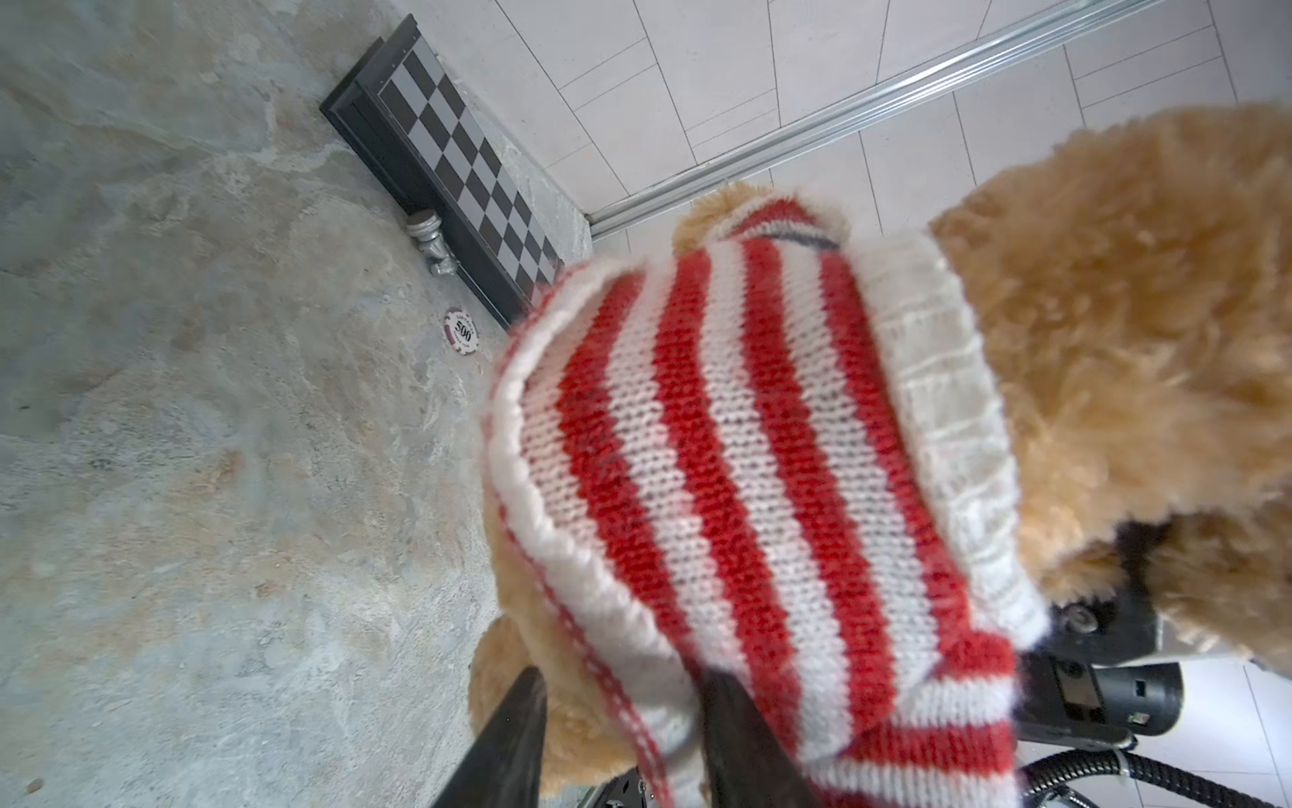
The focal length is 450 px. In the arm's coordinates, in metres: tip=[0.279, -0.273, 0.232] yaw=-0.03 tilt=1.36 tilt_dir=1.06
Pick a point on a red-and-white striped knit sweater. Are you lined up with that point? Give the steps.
Red-and-white striped knit sweater: at (751, 464)
Where the gripper would land if lowered straight down: (619, 691)
Gap right in the image ≈ -0.027 m (measured parallel to the ground, though from here the point appears right of the landing spot)
Gap up in the image ≈ 0.027 m
Image right, in the arm's axes = (cos(yaw), sin(yaw)) = (cos(-0.03), sin(-0.03)) = (1.000, -0.030)
Image up, in the arm's axes = (-sin(yaw), cos(yaw)) = (0.030, 1.000)
Move = gap right × image right + gap up × image up = -0.027 × (1.000, -0.030) + 0.027 × (0.030, 1.000) = (-0.026, 0.028) m
Goal = tip + move = (0.279, -0.273) + (-0.026, 0.028) = (0.253, -0.245) m
Length of the move = √((-0.026)² + 0.028²) = 0.038 m
Lined up (within 0.02 m)? 0.038 ≥ 0.02, so no
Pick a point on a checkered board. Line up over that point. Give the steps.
Checkered board: at (419, 96)
Where the gripper would land if lowered straight down: (619, 691)
Gap right in the image ≈ -0.015 m
Gap up in the image ≈ 0.410 m
Image right, in the arm's axes = (cos(yaw), sin(yaw)) = (cos(-0.03), sin(-0.03)) = (1.000, -0.030)
Image up, in the arm's axes = (-sin(yaw), cos(yaw)) = (0.030, 1.000)
Move = gap right × image right + gap up × image up = -0.015 × (1.000, -0.030) + 0.410 × (0.030, 1.000) = (-0.003, 0.410) m
Goal = tip + move = (0.279, -0.273) + (-0.003, 0.410) = (0.276, 0.137) m
Length of the move = √((-0.003)² + 0.410²) = 0.410 m
Lined up to begin with (within 0.02 m)? 0.410 ≥ 0.02, so no
